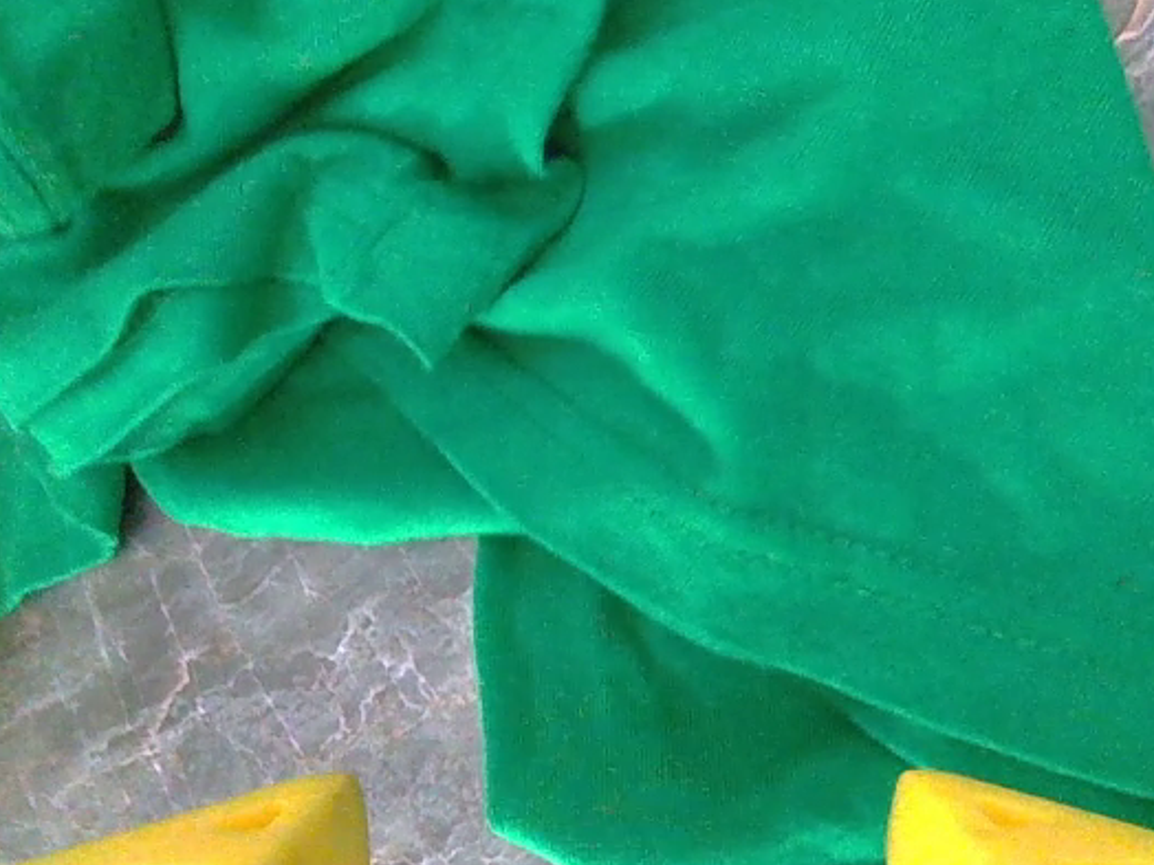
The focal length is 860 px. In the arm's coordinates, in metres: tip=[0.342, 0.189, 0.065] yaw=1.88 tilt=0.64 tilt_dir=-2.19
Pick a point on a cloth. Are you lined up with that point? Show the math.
Cloth: at (754, 298)
Going straight down, the gripper lands at: (739, 731)
Gap right in the picture ~ 0.003 m
Gap up in the picture ~ 0.067 m
Picture right, in the arm's axes = (cos(yaw), sin(yaw)) = (cos(1.88), sin(1.88)) = (-0.304, 0.953)
Picture up, in the arm's axes = (-sin(yaw), cos(yaw)) = (-0.953, -0.304)
Move = gap right * picture right + gap up * picture up = 0.003 * (-0.304, 0.953) + 0.067 * (-0.953, -0.304) = (-0.065, -0.018) m
Goal = tip + move = (0.342, 0.189) + (-0.065, -0.018) = (0.277, 0.171) m
Length of the move = sqrt((-0.065)**2 + (-0.018)**2) = 0.067 m
Lined up (within 0.02 m)? 0.067 >= 0.02, so no
